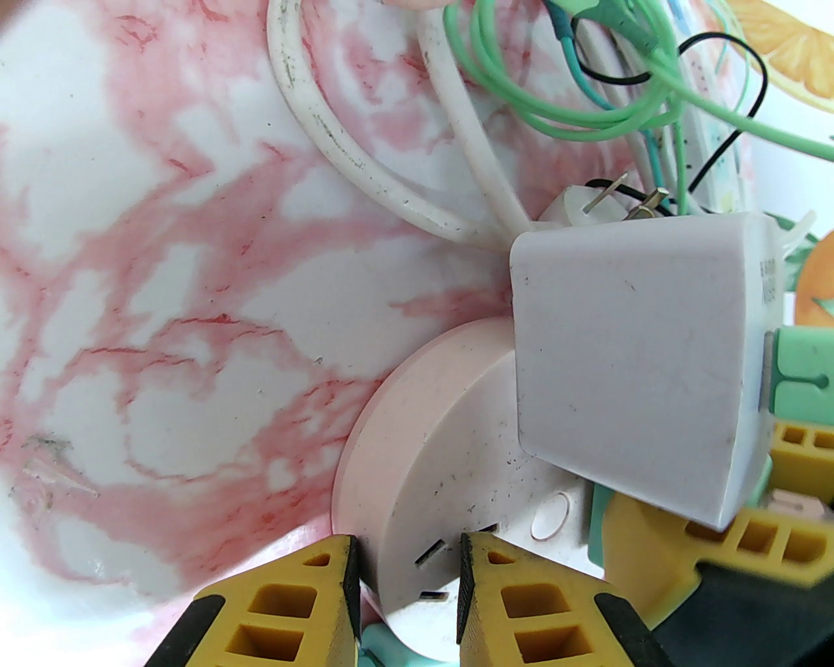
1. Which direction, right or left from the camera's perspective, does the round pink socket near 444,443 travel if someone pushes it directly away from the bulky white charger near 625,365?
Left
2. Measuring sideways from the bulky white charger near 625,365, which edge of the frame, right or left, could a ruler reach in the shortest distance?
Right
